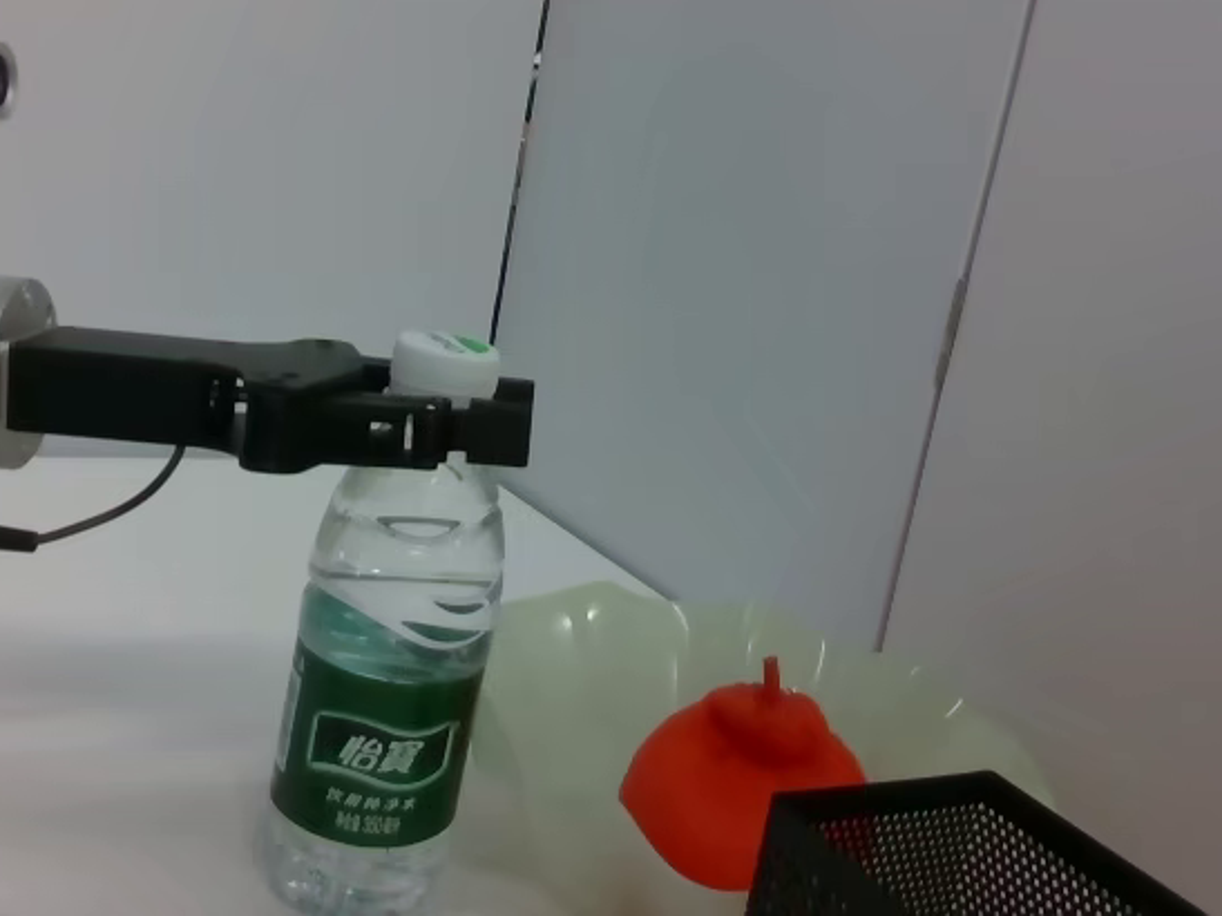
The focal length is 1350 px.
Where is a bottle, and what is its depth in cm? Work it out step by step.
Position in the image: (407, 559)
Edges: (294, 668), (473, 702)
Size in pixels = √((473 − 294)² + (702 − 668)²) = 182 px
True size ≈ 5.5 cm
Distance = focal length × true size / size in pixels = 1350 × 5.5 / 182 = 40.8 cm
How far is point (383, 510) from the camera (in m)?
0.399
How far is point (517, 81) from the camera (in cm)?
89.3
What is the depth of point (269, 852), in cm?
42.8
